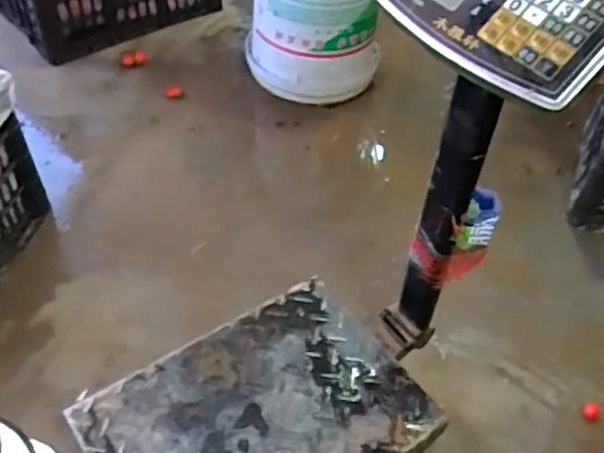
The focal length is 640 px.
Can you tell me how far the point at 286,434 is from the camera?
2.665ft

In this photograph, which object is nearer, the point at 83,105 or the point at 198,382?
the point at 198,382

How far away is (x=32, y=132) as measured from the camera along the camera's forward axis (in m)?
1.330

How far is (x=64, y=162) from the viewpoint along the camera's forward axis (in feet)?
4.274

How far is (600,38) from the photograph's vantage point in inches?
19.67

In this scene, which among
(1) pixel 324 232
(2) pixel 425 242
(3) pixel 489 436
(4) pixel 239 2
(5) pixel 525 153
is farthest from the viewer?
(4) pixel 239 2

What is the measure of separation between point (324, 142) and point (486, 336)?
1.909ft

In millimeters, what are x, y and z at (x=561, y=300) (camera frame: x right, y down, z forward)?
(470, 134, 1115)

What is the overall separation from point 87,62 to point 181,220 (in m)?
0.554

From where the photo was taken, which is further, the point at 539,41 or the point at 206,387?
the point at 206,387

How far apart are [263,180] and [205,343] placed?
21.50 inches

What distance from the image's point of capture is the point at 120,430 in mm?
815

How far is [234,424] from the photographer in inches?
32.24

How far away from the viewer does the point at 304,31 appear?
4.497 feet

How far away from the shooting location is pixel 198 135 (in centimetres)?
137.8

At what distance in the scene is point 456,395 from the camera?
3.108 feet

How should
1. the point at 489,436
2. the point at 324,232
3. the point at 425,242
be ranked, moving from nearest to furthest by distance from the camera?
the point at 425,242, the point at 489,436, the point at 324,232

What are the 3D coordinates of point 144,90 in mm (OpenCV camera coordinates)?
(-348, -306, 1456)

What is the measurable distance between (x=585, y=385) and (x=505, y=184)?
53.0 cm

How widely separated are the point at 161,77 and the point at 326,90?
381mm

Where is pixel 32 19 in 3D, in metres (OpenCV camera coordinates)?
(-0.626, -0.484, 1.543)

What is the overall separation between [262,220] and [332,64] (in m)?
0.398

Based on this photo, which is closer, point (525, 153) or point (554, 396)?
point (554, 396)
